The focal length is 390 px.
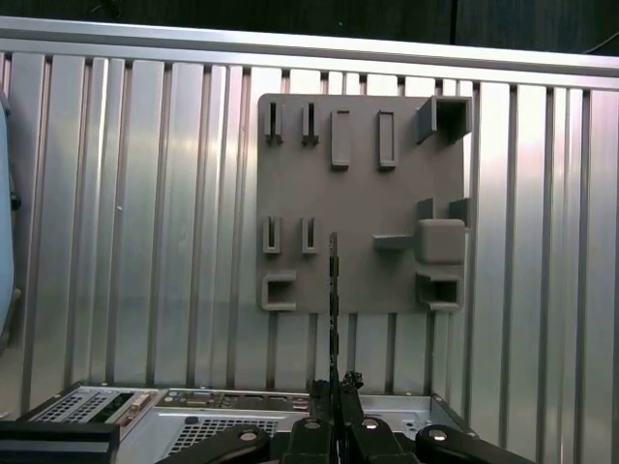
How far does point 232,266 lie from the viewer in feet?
1.248

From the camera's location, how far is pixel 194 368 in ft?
1.232

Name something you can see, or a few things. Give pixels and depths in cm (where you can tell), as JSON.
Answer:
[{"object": "plate", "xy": [367, 193], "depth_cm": 38.1}, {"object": "ram", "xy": [333, 280]}]

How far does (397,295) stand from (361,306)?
3.8 centimetres

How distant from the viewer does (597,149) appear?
39.8cm

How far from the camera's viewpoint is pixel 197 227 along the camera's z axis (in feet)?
1.248

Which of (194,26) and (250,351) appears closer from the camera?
(250,351)

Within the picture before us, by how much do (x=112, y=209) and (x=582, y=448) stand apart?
533 mm

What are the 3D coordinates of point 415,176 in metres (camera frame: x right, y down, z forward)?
(0.107, -0.061, 0.383)

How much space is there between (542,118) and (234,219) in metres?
0.336

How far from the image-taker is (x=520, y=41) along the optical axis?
4.120 ft

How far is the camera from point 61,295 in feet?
1.220

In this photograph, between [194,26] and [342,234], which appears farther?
[194,26]

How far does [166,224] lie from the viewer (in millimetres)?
379

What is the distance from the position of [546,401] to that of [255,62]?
0.456 meters

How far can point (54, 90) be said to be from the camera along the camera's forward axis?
14.87 inches

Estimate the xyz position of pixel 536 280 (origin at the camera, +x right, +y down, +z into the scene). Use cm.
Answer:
(23.4, 4.5, 39.0)
